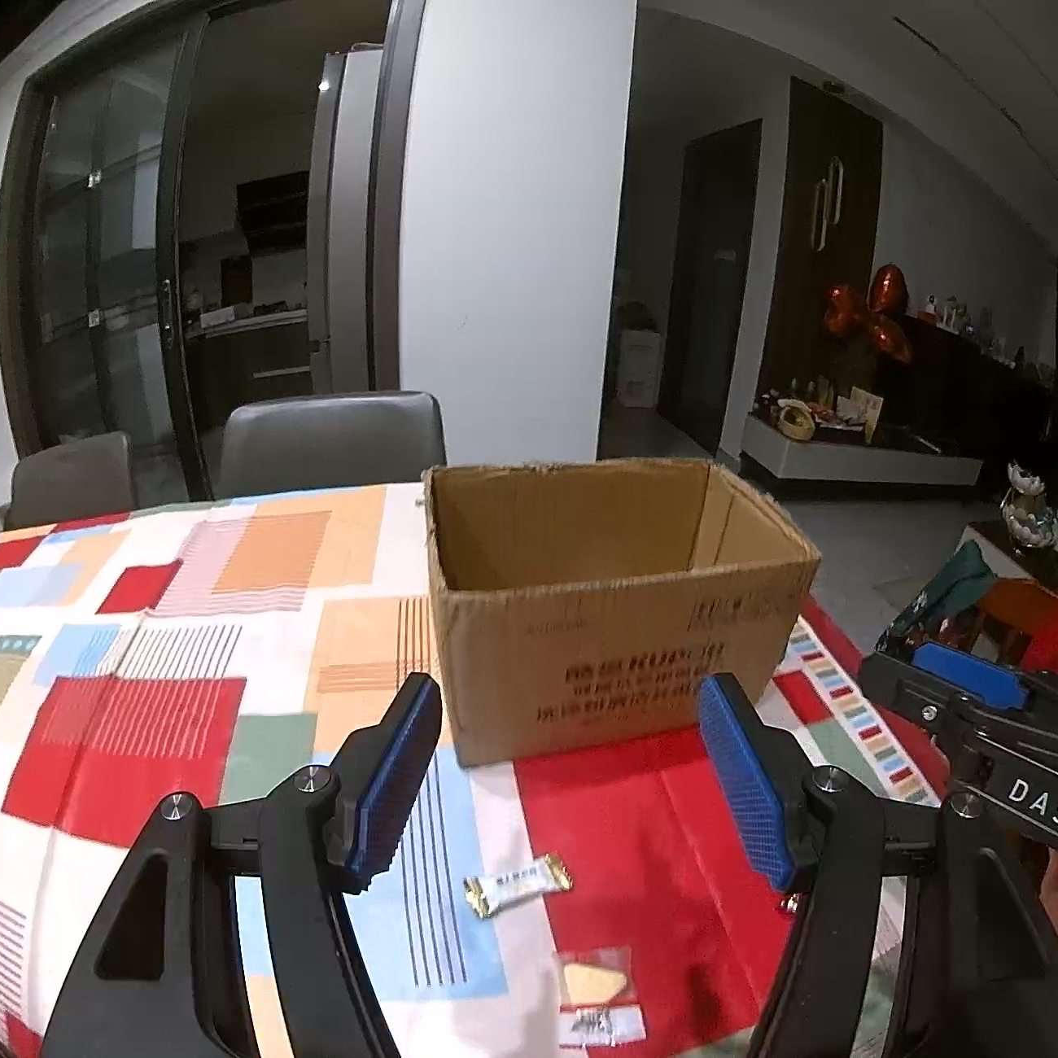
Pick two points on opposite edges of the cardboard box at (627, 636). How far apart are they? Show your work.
True size ≈ 20.6 cm
Edge pixels: (619, 460), (633, 737)
Size in the image = sqrt((633 - 619)^2 + (737 - 460)^2) = 277 px
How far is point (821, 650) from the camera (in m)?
0.436
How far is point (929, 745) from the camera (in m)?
0.326
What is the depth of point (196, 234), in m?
2.186
